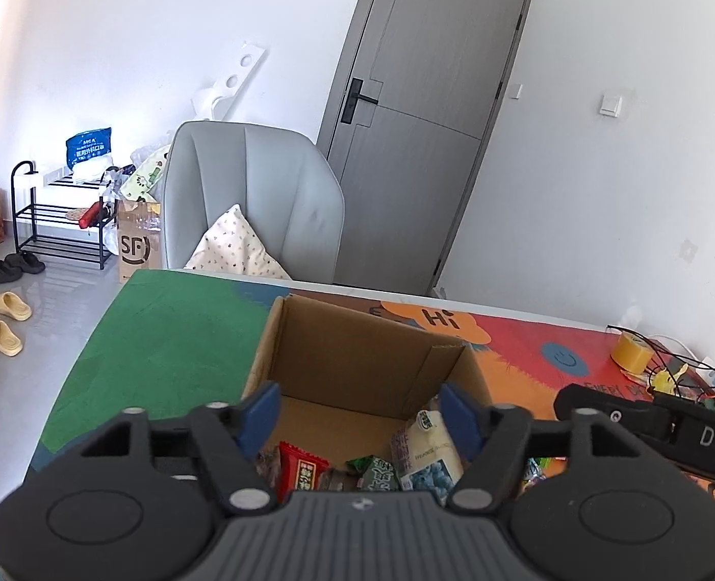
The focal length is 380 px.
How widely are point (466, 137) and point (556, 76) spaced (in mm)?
638

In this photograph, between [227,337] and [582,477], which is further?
[227,337]

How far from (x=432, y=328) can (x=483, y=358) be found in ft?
0.273

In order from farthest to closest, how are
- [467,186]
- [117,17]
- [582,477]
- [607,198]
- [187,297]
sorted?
[467,186]
[117,17]
[607,198]
[187,297]
[582,477]

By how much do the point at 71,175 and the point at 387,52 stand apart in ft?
5.615

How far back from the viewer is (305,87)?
1640 millimetres

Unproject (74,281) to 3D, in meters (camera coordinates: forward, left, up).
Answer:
(1.517, 1.419, 0.054)

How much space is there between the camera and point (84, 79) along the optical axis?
1341 mm

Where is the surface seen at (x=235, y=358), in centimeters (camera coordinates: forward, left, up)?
(36.3, 12.2, -6.7)

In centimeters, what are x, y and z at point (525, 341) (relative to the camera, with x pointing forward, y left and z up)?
(56.5, -26.9, -8.1)

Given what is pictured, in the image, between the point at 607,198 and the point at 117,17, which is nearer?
the point at 607,198

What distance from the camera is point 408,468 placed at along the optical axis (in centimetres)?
23.7

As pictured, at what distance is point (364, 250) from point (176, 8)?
168.2 cm

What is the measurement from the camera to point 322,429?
30.1 centimetres

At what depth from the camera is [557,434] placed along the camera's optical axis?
0.084 metres

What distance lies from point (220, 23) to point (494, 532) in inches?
78.54

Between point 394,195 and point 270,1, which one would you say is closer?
point 270,1

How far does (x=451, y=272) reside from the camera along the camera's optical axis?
2152 mm

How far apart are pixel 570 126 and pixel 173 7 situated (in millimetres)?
1892

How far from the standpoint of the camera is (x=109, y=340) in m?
0.322

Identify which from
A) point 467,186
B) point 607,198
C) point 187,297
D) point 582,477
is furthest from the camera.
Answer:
point 467,186

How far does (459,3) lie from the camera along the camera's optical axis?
1.510 meters

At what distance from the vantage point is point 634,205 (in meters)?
0.974
